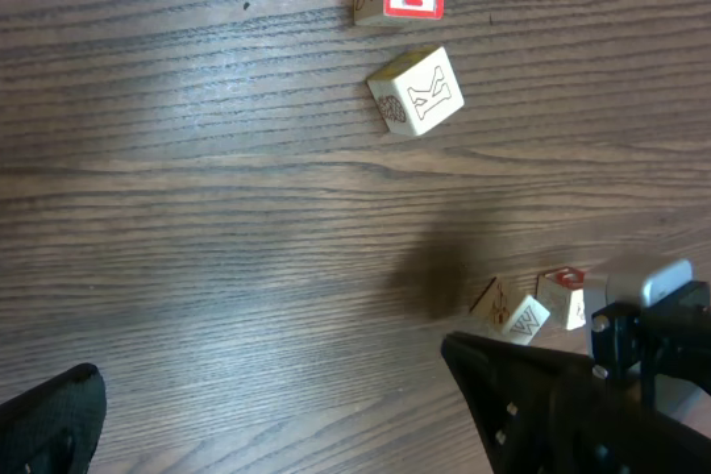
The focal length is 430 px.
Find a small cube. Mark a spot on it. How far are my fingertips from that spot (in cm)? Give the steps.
Where the fingertips would meet: at (317, 389), depth ~ 9.5 cm
Small cube: at (415, 87), depth ~ 19.4 cm
Ahead = object depth - fingertip depth = 19.4 - 9.5 = 9.9 cm
Right of the fingertips ~ 4.4 cm
Down from the fingertips ~ -10.2 cm
Distance = sqrt(ahead**2 + right**2 + down**2) = sqrt(9.9**2 + 4.4**2 + (-10.2)**2) = 14.9 cm
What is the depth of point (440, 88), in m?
0.199
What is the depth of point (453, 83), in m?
0.201
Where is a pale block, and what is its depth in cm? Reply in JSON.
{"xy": [514, 314], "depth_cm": 28.4}
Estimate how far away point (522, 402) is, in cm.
20.0
